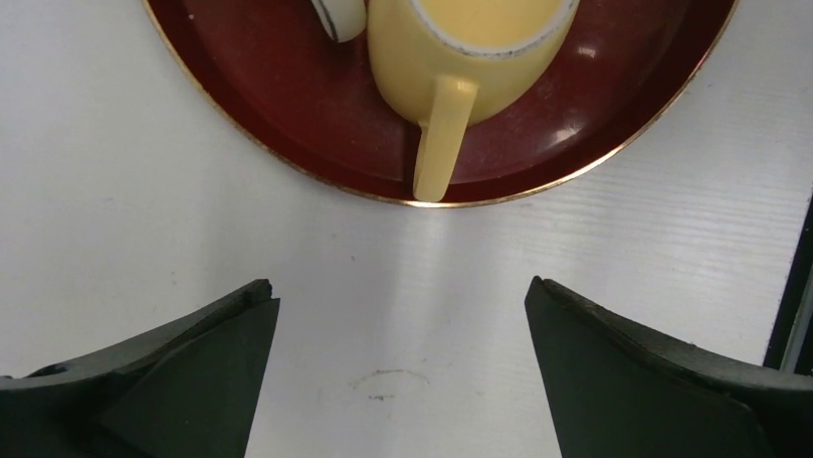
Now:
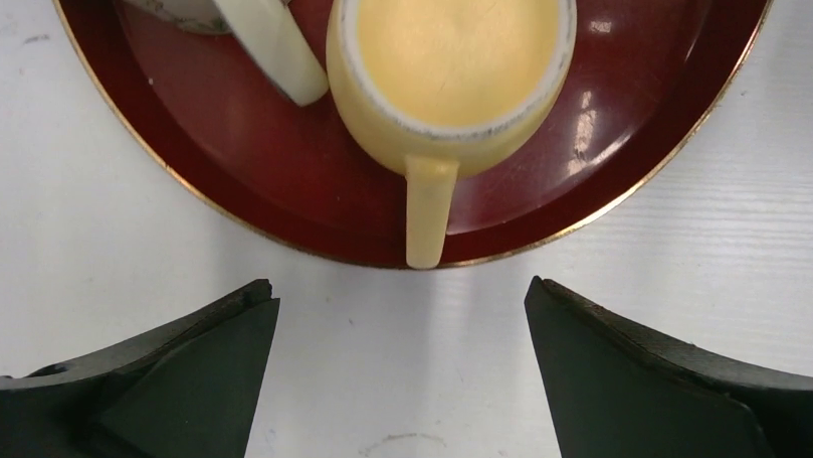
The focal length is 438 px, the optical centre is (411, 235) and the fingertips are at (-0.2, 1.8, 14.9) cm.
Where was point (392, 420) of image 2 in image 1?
[382, 356]
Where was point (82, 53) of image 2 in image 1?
out of view
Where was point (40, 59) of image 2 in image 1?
out of view
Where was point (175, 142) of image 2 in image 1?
[210, 73]
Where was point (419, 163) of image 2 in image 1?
[448, 81]
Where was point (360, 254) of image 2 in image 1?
[370, 189]
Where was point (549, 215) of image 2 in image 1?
[539, 172]
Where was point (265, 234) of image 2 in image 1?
[288, 161]
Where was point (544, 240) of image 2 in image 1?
[534, 189]
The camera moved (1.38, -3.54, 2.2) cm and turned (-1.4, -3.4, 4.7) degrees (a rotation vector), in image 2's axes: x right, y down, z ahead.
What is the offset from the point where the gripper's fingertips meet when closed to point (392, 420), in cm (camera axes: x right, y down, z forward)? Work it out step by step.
Match in image 1: (382, 356)
Lens distortion: small
With the camera's turn undone = (382, 356) rotated by (1.4, 3.4, -4.7) degrees = (418, 345)
Disparity in y = 345 - 420 = -75 px
Pixels from centre = 345 - 235 = 110 px
Depth = (focal length × move down - pixels from centre × move ahead) / disparity = (438 × (-3.54) - 110 × 2.2) / (-75) = (-1550.52 - 242) / (-75) = -1792.52 / (-75) = 23.9 cm
Right of the camera = (x - centre x) × depth / focal length = (392 - 411) × 23.9 / 438 = -1.0 cm
Down from the camera = (y - centre y) × depth / focal length = (420 - 235) × 23.9 / 438 = 10.1 cm
From the fingertips = (right, down, depth) - fingertips = (-1.0, 10.1, 23.9) - (-0.2, 1.8, 14.9) = (-0.8, 8.3, 9.0) cm
Between the fingers? no
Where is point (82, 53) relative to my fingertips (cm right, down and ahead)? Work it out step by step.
Match in image 1: out of view, so can't triangulate
Estimated depth ≈ 17.7 cm
Right of the camera ≈ -13.5 cm
Down from the camera ≈ -7.4 cm
From the fingertips = (right, down, depth) - fingertips = (-13.5, -7.4, 17.7) - (-0.2, 1.8, 14.9) = (-13.3, -9.2, 2.8) cm
Between the fingers? no
